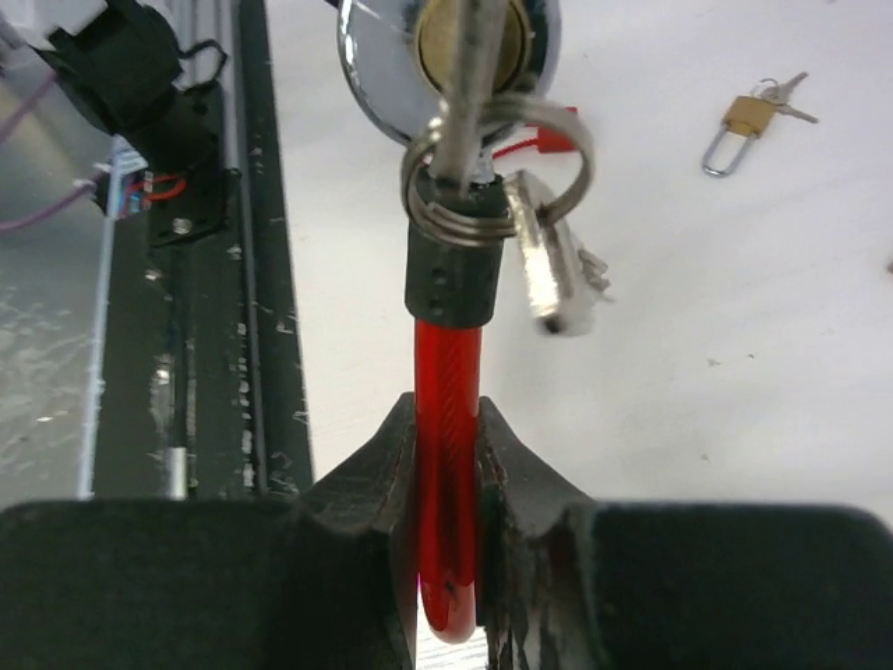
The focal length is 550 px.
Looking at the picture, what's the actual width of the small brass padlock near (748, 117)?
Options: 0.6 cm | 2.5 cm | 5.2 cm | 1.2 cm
2.5 cm
